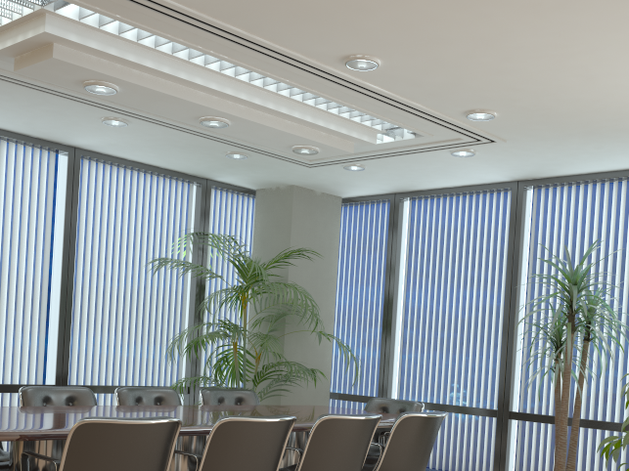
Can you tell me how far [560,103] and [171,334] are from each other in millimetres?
4868

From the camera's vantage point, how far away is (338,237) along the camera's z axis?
10058mm

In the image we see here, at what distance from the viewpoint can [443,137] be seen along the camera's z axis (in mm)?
7156

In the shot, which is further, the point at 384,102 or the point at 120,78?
the point at 384,102

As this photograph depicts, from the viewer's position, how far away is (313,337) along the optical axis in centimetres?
967

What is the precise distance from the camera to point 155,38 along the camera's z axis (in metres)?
5.49

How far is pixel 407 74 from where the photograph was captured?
568cm

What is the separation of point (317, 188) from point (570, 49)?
4.83 m

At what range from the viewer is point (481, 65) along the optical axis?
5.43 metres

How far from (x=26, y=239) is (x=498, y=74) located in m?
4.68

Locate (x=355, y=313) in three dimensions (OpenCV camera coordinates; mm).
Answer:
(478, 903, 10010)

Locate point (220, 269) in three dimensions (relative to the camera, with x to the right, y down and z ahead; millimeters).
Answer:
(-1055, 383, 9741)

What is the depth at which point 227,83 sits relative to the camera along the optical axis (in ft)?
19.6

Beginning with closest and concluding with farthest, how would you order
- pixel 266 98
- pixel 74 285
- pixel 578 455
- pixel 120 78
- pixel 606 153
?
pixel 120 78
pixel 266 98
pixel 606 153
pixel 578 455
pixel 74 285

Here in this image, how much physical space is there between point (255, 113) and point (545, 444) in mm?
4293

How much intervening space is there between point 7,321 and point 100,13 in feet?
12.8

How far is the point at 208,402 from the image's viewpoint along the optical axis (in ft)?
24.7

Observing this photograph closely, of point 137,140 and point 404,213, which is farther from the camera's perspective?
point 404,213

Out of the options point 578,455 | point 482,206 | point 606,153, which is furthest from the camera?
point 482,206

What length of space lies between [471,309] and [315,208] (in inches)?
83.3

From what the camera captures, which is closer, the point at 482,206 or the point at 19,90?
the point at 19,90

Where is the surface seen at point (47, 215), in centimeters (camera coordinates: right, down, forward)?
(-251, -18, 820)

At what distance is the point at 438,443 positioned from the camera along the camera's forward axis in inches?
351
